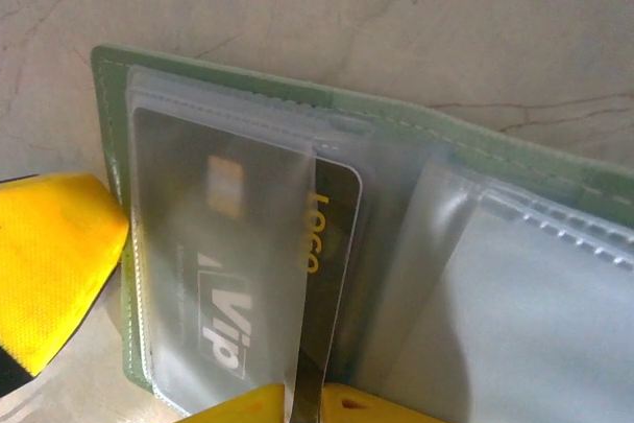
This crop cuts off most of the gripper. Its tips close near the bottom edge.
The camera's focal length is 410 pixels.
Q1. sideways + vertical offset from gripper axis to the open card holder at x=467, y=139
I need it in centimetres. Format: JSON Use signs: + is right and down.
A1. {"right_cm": 2.5, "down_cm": -6.0}

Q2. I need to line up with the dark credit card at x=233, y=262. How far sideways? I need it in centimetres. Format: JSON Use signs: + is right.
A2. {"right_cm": -1.5}

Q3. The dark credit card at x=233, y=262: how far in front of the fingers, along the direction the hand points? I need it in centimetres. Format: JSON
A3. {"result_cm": 1.3}

